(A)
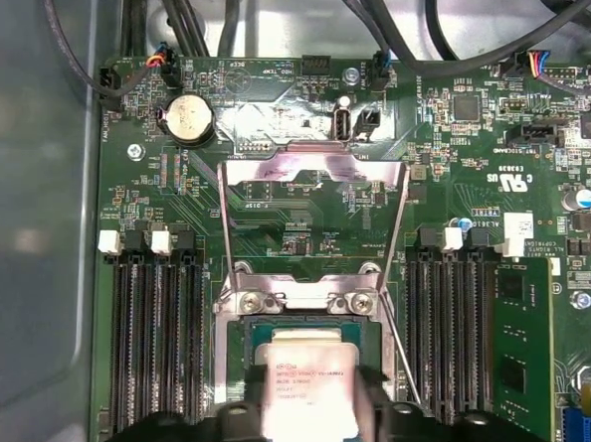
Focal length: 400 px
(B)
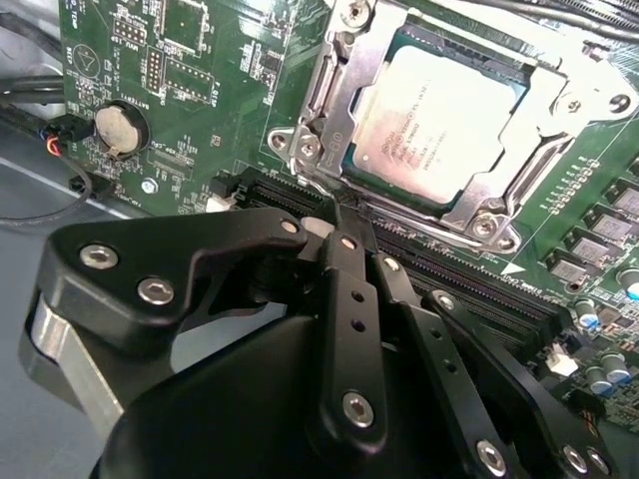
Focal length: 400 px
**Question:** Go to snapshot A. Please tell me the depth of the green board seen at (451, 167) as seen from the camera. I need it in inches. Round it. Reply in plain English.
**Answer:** Approximately 7in.

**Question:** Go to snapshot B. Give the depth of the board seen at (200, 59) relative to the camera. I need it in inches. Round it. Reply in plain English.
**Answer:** Approximately 6in.

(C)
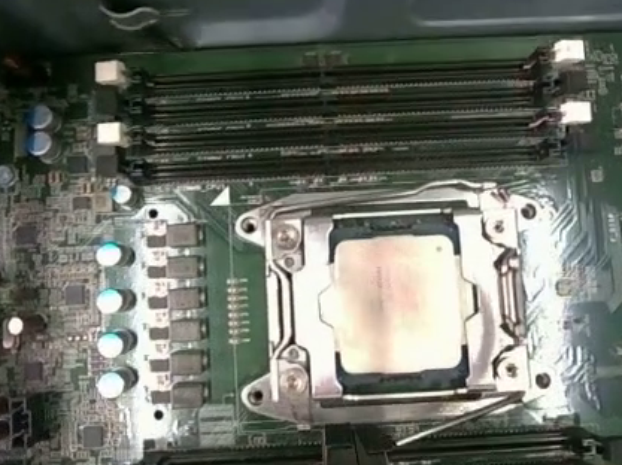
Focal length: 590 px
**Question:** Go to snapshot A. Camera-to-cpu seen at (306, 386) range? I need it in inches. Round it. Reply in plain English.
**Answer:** Roughly 6in.

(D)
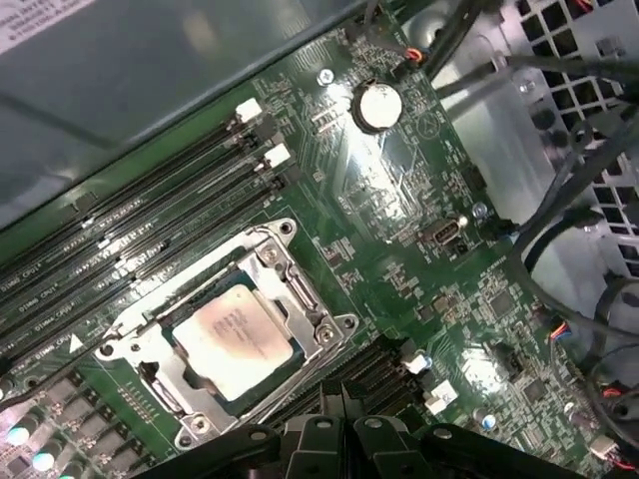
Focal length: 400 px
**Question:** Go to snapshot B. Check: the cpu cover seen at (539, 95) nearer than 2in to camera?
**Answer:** No

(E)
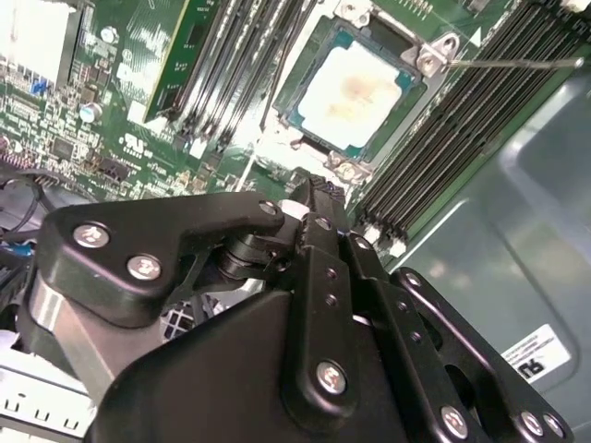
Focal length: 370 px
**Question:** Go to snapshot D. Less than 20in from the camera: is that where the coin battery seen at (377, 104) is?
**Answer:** Yes

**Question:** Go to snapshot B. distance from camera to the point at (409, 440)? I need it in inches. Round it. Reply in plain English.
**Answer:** The point at (409, 440) sits about 3in away.

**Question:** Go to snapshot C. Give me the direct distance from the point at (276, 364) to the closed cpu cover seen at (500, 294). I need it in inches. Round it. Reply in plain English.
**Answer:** Looks like 3in.

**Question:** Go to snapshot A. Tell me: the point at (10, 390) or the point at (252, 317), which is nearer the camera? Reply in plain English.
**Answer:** The point at (10, 390) is closer.

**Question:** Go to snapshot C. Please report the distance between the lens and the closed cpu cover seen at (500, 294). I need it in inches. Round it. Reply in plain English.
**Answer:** Roughly 8in.

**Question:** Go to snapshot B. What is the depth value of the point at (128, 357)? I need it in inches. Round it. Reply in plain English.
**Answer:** It's about 3in away.

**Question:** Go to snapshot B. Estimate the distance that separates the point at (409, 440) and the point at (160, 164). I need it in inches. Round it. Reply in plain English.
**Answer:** That's roughly 6in.

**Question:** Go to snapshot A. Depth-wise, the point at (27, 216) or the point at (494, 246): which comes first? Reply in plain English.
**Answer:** I'd say the point at (27, 216).

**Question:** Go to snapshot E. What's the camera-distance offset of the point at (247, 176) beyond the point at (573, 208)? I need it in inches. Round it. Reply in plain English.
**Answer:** by 3in

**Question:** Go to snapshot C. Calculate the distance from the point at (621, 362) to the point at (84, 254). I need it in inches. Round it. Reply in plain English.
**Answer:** Just about 7in.

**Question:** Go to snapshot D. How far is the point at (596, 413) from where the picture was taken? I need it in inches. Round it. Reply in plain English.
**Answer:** Somewhere near 9in.

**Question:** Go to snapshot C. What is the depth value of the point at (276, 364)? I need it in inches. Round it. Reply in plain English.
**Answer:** It's 8in away.

